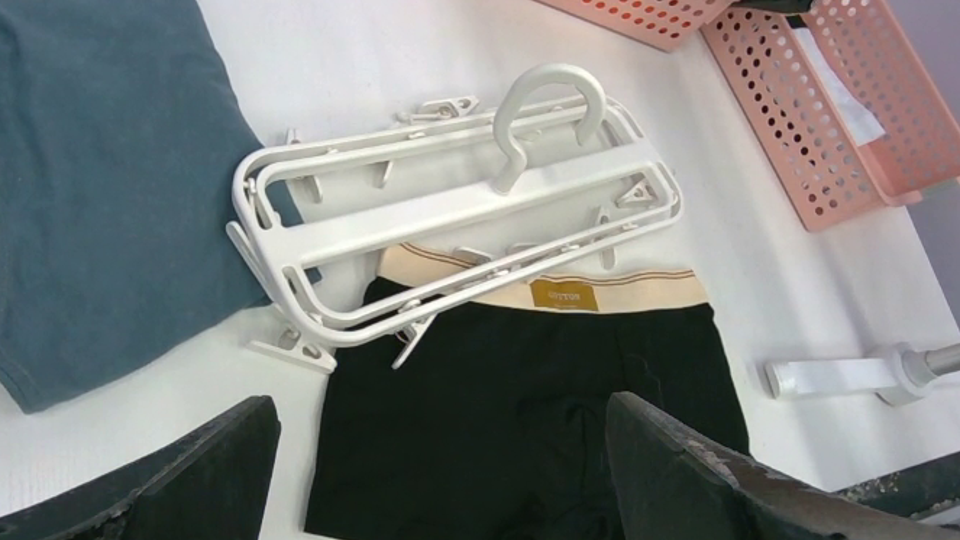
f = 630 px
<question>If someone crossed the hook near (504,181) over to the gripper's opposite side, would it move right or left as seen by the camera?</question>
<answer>left</answer>
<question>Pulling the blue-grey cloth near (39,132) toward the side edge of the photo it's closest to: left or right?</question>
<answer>left</answer>
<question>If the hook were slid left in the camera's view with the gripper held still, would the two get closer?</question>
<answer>yes</answer>
